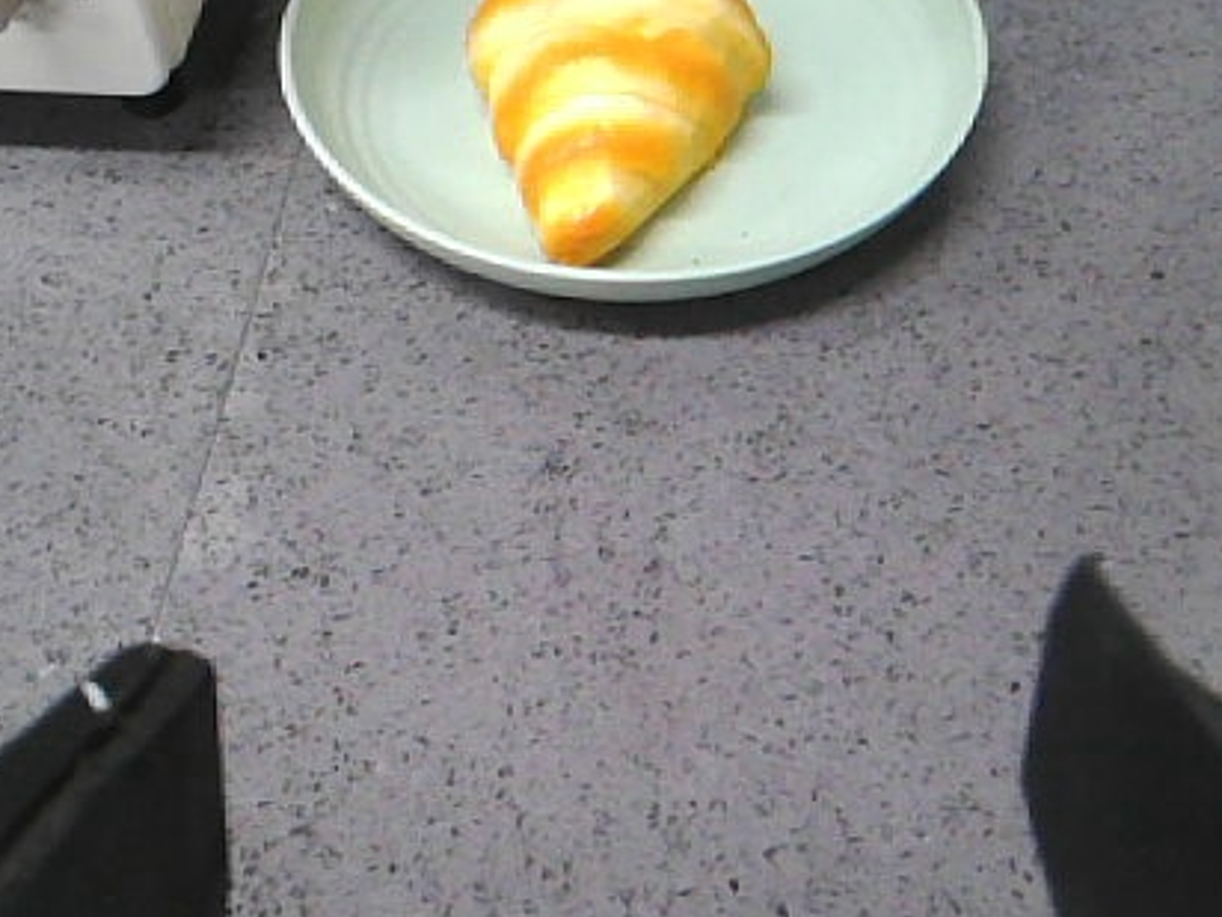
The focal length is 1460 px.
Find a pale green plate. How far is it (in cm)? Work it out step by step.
Location: (864, 114)
Edges: (280, 68), (986, 68)
Apparent size = 986 - 280 = 706 px
Physical size ≈ 19.2 cm
Depth = focal length · physical size / apparent size = 1460 · 19.2 / 706 = 39.7 cm
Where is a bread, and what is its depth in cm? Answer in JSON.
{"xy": [618, 54], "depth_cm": 37.7}
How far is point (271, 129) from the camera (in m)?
0.426
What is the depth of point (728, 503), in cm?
34.1
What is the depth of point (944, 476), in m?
0.345
